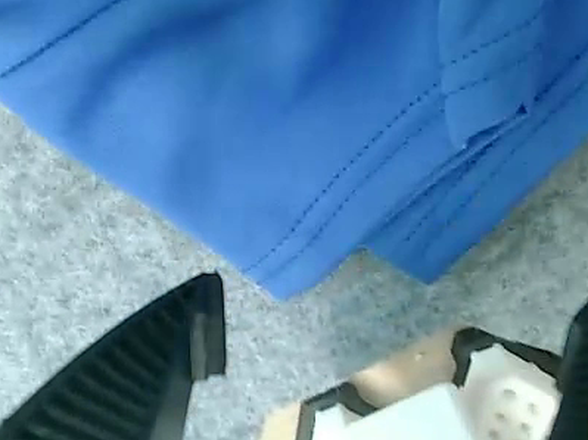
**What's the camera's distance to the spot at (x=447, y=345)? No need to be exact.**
Around 23 cm.

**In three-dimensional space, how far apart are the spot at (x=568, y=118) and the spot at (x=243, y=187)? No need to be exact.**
Somewhere around 9 cm.

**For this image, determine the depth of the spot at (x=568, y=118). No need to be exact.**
The depth is 18 cm.

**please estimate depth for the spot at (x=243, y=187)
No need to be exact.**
Roughly 17 cm.

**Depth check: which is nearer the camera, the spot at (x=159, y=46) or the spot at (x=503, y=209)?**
The spot at (x=159, y=46) is nearer the lens.

